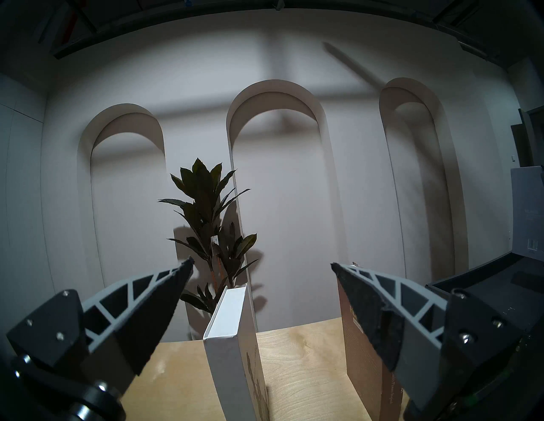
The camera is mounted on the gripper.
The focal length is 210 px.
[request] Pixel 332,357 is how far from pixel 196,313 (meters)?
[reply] 1.29 m
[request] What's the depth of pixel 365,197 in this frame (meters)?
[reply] 1.59 m
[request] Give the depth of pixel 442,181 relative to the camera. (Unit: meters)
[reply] 1.85 m
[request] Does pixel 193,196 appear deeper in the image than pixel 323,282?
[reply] No
